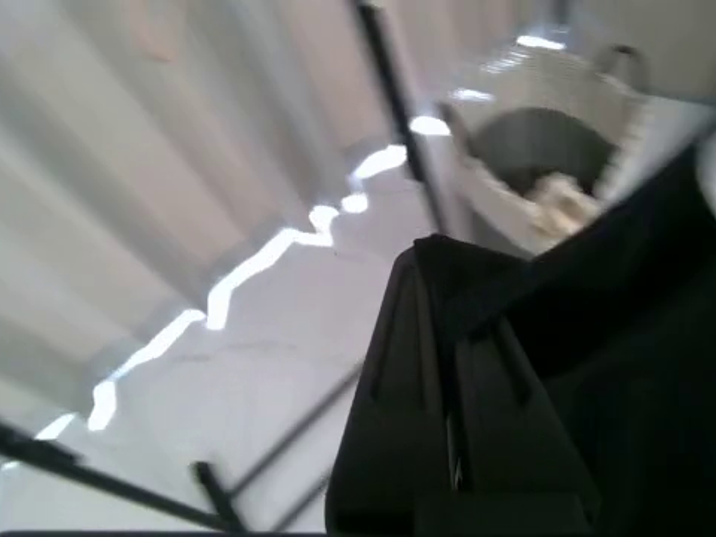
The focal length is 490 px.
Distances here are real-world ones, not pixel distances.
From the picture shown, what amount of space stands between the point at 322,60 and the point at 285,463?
104.2 centimetres

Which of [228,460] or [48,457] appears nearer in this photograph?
[48,457]

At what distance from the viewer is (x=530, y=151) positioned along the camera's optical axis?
46.46 inches

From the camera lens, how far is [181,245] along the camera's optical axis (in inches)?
53.79

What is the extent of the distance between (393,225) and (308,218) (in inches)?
10.52

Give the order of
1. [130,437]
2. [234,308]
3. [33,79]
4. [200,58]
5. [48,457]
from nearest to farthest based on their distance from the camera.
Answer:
[48,457], [33,79], [200,58], [130,437], [234,308]

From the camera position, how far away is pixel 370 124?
1.55 meters

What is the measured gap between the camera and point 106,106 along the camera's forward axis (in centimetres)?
109.3

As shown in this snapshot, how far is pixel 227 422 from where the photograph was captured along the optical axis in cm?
122.1

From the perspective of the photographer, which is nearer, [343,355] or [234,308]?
[343,355]

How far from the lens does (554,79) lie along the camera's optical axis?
1006 mm

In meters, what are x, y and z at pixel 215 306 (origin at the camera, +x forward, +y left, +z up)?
(1.459, 0.416, -0.113)

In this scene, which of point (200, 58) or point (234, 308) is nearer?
point (200, 58)

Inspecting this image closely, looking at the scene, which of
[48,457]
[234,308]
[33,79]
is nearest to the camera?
[48,457]

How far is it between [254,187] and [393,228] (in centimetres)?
42.1

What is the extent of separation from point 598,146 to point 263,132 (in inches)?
32.94

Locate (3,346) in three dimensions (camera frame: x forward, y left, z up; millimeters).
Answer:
(1182, 827, -184)

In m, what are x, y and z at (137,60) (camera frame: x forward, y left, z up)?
(1.085, 0.477, 0.454)

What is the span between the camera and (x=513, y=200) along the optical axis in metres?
0.75

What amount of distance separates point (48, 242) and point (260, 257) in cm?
55.7

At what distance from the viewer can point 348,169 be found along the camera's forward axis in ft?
5.06

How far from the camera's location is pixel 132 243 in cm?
125.3

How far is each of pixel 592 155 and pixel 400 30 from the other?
72.4 cm
